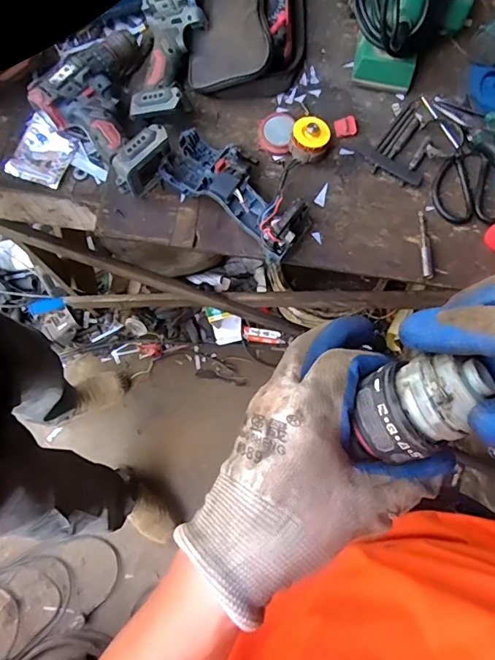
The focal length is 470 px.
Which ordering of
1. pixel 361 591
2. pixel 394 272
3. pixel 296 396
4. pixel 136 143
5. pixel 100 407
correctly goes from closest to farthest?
pixel 296 396, pixel 361 591, pixel 136 143, pixel 394 272, pixel 100 407

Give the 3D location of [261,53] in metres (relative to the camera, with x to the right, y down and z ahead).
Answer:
(0.017, -0.325, 0.549)

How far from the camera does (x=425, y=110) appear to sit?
24.16 inches

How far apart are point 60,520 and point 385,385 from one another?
77.9 cm

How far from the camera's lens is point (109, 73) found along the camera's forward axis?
0.57 meters

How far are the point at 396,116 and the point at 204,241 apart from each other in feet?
1.00

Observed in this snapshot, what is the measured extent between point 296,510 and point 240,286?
48.04 inches

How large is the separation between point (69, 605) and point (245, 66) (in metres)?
1.52

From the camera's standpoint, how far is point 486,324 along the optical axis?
0.19m

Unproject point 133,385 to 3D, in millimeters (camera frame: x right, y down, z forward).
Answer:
(-357, 175, 1459)

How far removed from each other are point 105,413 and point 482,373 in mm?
1368

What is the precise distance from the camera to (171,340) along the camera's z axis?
56.83 inches

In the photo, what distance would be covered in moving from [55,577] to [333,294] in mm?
1223

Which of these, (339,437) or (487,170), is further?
(487,170)

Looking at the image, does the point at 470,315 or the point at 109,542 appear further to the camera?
the point at 109,542

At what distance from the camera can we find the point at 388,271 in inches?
23.05

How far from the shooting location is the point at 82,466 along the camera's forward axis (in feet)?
3.19

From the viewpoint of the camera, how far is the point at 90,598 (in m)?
1.41

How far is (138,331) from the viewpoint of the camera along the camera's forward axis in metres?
1.42

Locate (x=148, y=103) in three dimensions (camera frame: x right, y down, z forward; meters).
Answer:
(-0.118, -0.271, 0.559)

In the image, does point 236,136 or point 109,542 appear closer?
point 236,136

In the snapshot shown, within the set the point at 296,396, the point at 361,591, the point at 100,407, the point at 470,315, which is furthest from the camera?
the point at 100,407

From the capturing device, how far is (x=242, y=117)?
60.3cm
